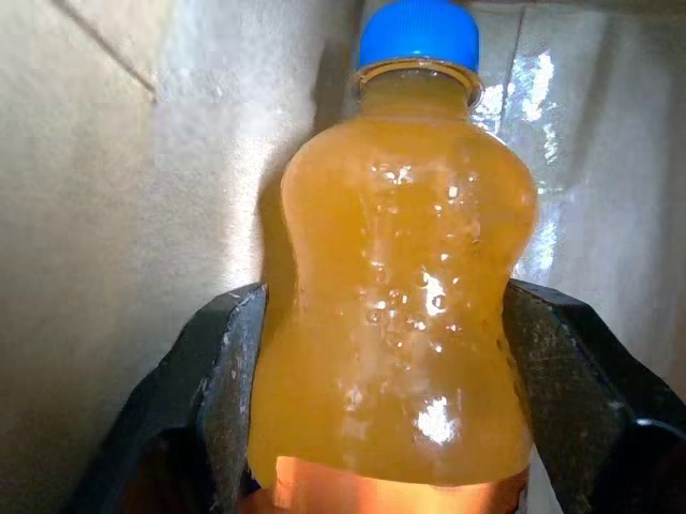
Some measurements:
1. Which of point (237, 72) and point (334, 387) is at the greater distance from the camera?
point (237, 72)
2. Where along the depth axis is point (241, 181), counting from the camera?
about 4.2 inches
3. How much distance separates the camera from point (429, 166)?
about 3.4 inches
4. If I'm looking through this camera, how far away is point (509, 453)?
about 3.1 inches
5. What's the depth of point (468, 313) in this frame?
about 3.4 inches
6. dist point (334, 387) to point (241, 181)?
about 2.2 inches
